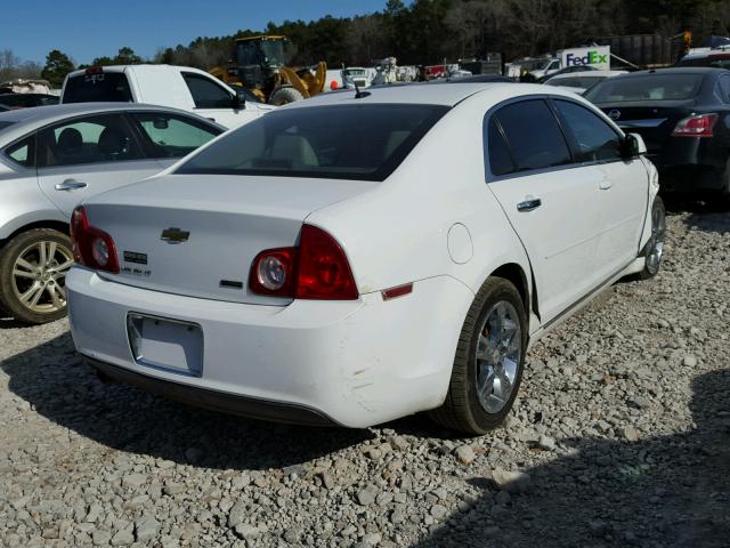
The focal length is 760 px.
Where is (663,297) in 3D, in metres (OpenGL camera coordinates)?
(2.19, -0.17, -5.59)

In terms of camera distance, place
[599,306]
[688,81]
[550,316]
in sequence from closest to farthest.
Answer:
1. [550,316]
2. [599,306]
3. [688,81]

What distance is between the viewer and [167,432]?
148 inches

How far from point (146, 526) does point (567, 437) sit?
6.22ft

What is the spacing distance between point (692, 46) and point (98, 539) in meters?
72.0

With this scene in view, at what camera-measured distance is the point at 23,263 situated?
5.37m

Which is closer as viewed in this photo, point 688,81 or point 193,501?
point 193,501

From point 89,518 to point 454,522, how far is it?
4.76 ft

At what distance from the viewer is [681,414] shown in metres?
3.72

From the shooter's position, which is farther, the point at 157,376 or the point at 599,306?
the point at 599,306

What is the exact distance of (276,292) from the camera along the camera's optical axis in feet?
9.37

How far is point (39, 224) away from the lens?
548 centimetres

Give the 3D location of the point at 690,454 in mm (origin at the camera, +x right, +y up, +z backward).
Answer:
(1426, -791, -3328)

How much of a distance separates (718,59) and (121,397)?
703 inches

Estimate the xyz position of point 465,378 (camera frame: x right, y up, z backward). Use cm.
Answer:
(43, -44, -322)

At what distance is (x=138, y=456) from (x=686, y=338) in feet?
10.9

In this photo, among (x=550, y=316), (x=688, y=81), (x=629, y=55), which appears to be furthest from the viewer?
(x=629, y=55)

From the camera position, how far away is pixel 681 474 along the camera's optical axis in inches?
125

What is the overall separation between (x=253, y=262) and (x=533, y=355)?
2.27 m

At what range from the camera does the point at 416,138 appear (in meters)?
3.38

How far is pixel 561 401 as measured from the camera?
3.92 m

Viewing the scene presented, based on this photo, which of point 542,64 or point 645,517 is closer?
point 645,517

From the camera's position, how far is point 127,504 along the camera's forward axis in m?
3.14
